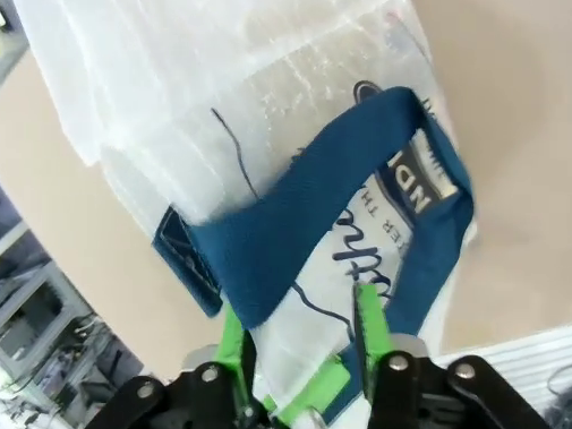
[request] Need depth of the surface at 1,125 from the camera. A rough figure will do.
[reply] 49 cm
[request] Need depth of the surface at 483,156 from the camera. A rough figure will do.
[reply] 34 cm
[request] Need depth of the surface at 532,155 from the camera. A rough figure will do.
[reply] 33 cm
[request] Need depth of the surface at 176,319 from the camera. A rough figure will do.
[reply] 56 cm
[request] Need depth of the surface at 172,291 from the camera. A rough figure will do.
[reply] 53 cm
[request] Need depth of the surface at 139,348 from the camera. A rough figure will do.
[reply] 63 cm
